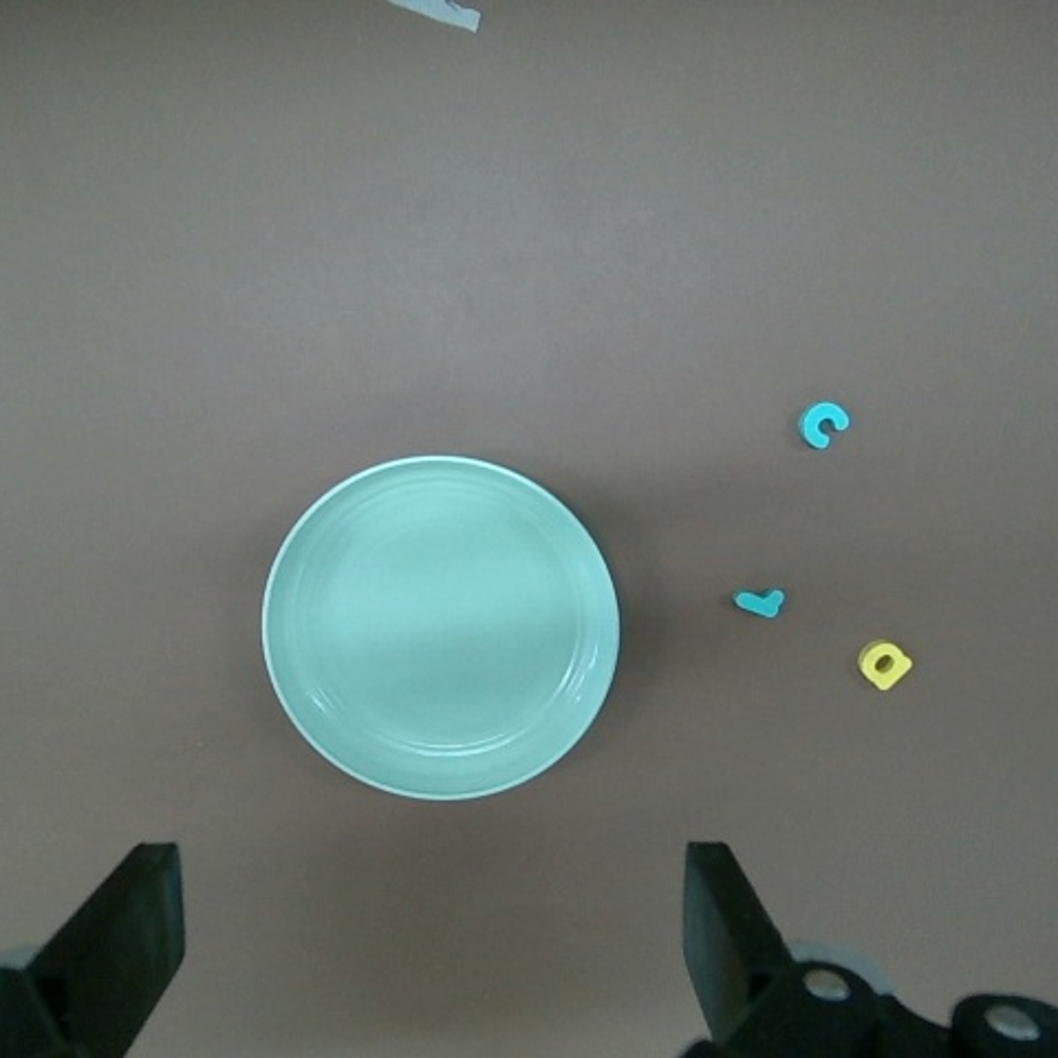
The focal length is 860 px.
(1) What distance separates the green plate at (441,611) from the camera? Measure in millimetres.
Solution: Around 493 millimetres.
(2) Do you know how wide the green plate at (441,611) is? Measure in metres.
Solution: Around 0.197 metres.
